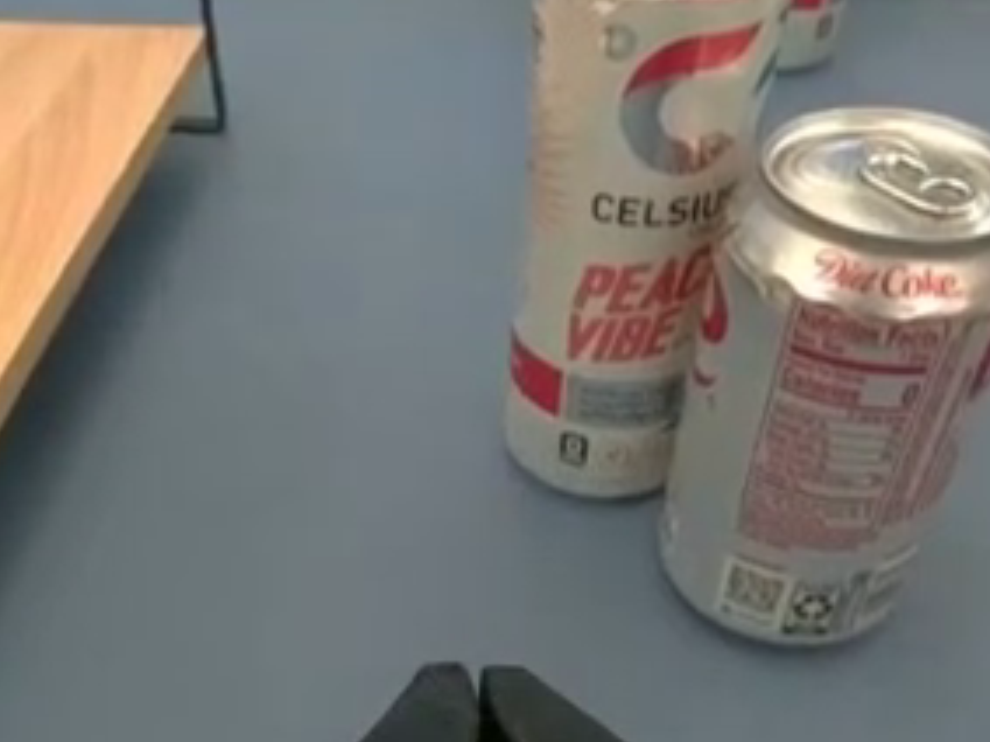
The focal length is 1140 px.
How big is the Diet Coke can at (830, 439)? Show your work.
Real size ≈ 12.9 cm
Endpoints: (775, 642), (919, 115)
Size in the image = √((919 − 775)² + (642 − 115)²) = 546 px
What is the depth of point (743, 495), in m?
0.27
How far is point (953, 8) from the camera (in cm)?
60.2
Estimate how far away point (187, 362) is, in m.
0.40
